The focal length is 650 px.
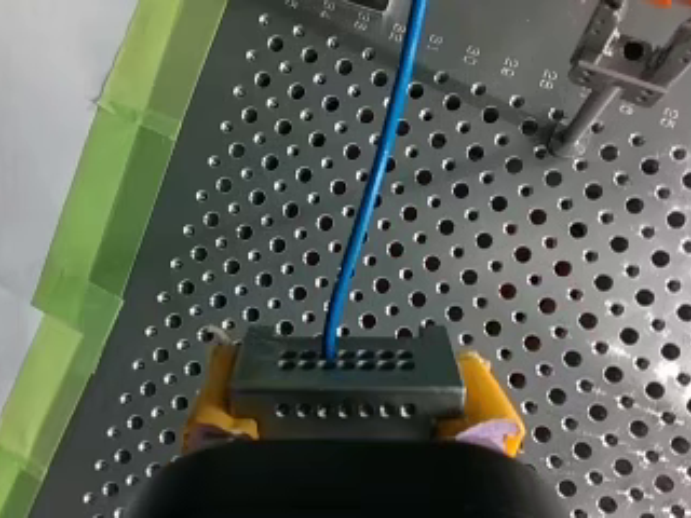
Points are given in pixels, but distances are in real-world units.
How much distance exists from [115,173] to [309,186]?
0.367 feet

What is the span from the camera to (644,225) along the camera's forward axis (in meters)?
0.32

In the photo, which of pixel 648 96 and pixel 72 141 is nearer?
pixel 648 96

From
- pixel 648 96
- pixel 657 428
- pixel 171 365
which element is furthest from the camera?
pixel 171 365

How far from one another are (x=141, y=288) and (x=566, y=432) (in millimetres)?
236

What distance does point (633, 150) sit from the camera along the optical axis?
1.050 feet

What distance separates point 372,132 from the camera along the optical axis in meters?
0.34

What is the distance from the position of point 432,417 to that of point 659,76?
14.8 cm

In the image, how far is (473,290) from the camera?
33.0cm

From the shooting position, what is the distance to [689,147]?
316 millimetres

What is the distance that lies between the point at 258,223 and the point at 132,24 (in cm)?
13.3

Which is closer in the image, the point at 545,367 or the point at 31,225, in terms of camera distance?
the point at 545,367

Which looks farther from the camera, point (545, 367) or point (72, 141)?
point (72, 141)

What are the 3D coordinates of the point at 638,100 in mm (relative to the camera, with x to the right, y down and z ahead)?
(97, -53, 220)

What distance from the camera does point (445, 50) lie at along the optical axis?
0.34m

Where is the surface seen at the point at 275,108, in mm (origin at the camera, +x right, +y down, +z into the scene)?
(-38, -81, 351)

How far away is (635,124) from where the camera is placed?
320 mm

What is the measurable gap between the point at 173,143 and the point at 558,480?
0.875 ft

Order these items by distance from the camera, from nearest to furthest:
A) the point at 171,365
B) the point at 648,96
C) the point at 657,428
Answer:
the point at 648,96 → the point at 657,428 → the point at 171,365

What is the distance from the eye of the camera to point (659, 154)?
318 millimetres

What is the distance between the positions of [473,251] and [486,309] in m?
0.03

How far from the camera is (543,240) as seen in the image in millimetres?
326

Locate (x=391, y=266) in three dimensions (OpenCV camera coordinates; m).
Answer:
(0.024, 0.004, 0.337)
